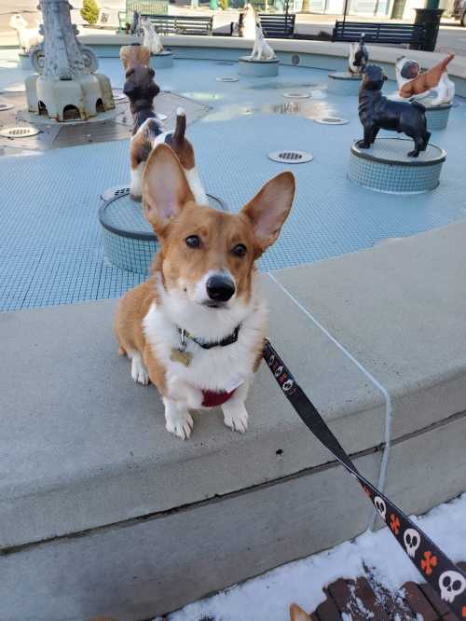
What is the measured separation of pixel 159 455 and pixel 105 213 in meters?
2.91

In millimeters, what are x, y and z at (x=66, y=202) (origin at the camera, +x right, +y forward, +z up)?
(-1965, 5277, 1271)

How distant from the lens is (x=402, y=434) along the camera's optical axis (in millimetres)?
2049

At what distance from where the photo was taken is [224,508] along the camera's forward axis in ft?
6.03

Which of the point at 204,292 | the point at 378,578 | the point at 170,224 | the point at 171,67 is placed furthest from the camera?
the point at 171,67

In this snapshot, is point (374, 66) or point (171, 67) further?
point (171, 67)

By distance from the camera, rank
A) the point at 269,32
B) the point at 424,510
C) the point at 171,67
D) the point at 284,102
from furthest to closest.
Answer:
the point at 269,32 → the point at 171,67 → the point at 284,102 → the point at 424,510

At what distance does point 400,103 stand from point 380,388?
4.76 meters

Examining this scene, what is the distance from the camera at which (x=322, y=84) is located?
11430 millimetres

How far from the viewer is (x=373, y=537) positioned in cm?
228

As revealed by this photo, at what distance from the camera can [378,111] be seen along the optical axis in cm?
555

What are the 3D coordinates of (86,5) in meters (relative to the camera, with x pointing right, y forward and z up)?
(-7.53, 22.91, 15.65)

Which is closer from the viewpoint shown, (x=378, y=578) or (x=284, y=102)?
(x=378, y=578)

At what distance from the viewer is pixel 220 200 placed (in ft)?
13.3

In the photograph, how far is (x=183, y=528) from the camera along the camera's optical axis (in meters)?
1.80

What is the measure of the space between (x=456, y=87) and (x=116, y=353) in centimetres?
1163

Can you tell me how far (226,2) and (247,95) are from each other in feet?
112

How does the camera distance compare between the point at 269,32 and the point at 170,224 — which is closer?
the point at 170,224

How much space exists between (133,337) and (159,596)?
114 centimetres

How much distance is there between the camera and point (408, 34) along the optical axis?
543 inches

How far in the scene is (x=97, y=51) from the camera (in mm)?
14297

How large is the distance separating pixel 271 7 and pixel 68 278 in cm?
3964

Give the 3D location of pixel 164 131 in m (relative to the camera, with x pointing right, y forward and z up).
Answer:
(-0.64, 4.17, 1.66)
